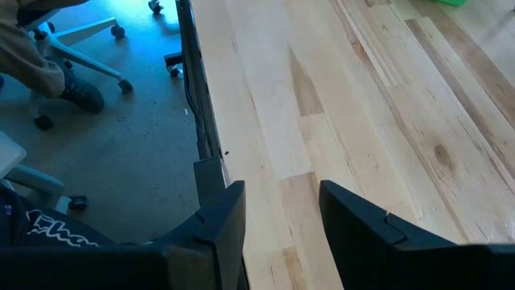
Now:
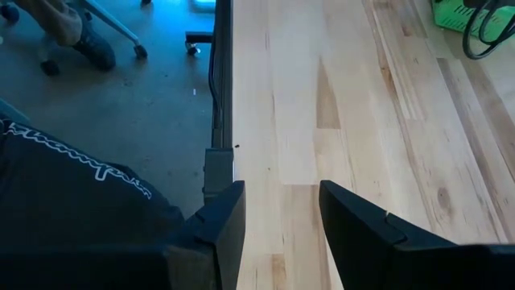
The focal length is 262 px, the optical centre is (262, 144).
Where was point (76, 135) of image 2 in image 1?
[82, 181]
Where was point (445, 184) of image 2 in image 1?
[440, 141]
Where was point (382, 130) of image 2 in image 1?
[366, 103]
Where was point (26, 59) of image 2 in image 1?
[19, 119]
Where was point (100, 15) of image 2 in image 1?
[79, 61]
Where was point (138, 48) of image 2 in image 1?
[122, 83]
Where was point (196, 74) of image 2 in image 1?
[184, 94]
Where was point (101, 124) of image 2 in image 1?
[104, 164]
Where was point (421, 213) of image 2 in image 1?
[422, 175]
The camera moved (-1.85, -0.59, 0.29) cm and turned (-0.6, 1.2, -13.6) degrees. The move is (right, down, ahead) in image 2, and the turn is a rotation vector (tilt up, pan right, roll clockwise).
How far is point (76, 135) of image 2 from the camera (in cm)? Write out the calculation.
In image 1: (82, 181)
Lens distortion: small
Without the rotation = (82, 181) rotated by (0.6, -1.2, 13.6) degrees = (71, 134)
Parallax in x = 71 − 76 = -5 px, too small to triangulate
Estimated depth ≈ 101.5 cm
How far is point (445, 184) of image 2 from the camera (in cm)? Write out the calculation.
In image 1: (440, 141)
Lens distortion: small
Without the rotation = (440, 141) rotated by (0.6, -1.2, 13.6) degrees = (428, 179)
Parallax in x = 428 − 445 = -17 px
Pixels from centre = 428 − 262 = 166 px
Depth = (focal length × move right − pixels from centre × move ahead) ÷ parallax = (262 × (-1.85) − 166 × 0.29) ÷ (-17) = (-484.7 − 48.14) ÷ (-17) = -532.84 ÷ (-17) = 31.3 cm
